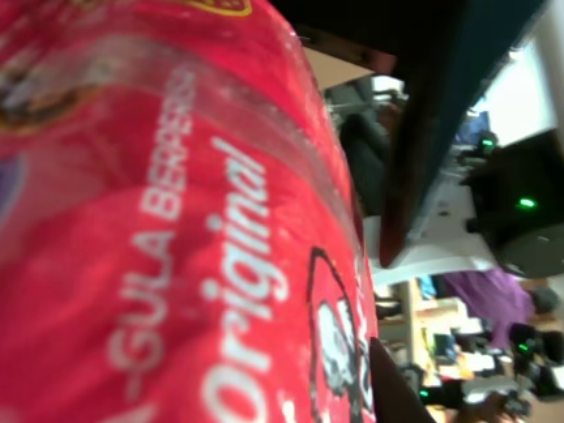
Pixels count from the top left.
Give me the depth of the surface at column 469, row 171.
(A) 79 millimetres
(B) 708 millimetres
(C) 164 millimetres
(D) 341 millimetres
(D)
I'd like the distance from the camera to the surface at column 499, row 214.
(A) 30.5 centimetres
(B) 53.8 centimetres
(A)
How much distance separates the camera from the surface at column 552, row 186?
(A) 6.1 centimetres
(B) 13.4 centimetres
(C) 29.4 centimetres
(C)
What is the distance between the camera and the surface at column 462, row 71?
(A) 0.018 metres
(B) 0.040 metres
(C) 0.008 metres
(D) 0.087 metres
(D)
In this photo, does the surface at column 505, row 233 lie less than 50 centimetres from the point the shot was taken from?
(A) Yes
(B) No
(A)
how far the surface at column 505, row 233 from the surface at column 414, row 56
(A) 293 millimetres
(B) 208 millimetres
(B)
